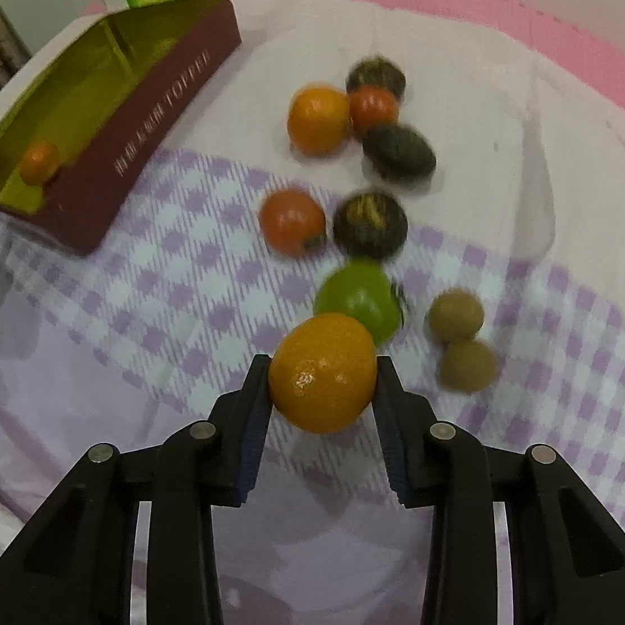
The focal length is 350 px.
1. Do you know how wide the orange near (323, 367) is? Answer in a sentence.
It's about 3.4 cm across.
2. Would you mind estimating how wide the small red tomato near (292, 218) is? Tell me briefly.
2.8 cm wide.
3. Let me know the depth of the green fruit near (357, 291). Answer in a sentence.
It's about 12.9 cm away.
